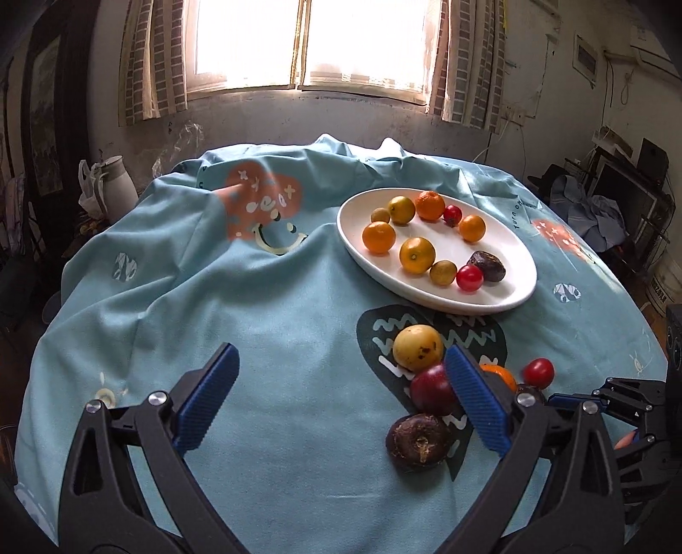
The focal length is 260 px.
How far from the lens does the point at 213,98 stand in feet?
2.70

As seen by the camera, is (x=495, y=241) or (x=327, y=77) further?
(x=327, y=77)

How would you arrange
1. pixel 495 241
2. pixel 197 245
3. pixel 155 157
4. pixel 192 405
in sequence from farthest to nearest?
1. pixel 155 157
2. pixel 495 241
3. pixel 197 245
4. pixel 192 405

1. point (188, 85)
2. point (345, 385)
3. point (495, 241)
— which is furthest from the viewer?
point (188, 85)

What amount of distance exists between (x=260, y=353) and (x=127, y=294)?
14.5 cm

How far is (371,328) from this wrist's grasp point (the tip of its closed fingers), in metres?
0.09

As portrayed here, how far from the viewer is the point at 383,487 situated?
4.80 inches

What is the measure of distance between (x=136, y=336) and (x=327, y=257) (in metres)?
0.21

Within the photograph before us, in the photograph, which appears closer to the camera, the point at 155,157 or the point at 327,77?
the point at 327,77

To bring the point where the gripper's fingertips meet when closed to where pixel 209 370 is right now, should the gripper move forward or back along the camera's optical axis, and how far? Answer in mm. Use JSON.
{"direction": "back", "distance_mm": 48}

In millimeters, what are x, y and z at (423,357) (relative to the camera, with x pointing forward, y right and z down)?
(173, 58, 61)

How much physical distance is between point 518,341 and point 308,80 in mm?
1081

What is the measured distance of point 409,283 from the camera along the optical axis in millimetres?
258

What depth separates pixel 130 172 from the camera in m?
0.93

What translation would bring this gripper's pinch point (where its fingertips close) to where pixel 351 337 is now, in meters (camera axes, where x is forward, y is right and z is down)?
(0.077, 0.009, 0.019)

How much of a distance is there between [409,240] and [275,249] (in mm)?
147

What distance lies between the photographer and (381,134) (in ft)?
3.33

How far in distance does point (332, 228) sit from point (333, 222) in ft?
0.12

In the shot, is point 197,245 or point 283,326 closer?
point 283,326

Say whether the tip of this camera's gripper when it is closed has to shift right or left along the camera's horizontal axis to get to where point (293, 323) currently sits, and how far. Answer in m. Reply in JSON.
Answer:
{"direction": "left", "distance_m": 0.039}

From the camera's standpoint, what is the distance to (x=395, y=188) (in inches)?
15.24

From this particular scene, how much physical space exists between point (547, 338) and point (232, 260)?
332 millimetres

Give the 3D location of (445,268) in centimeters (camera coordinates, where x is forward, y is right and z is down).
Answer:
(24.7, 10.4, -0.2)

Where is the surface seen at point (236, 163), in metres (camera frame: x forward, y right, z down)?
(0.323, -0.146, -0.150)

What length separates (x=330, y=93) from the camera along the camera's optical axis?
0.88 meters

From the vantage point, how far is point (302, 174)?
1.182ft

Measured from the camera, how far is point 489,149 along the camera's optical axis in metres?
1.03
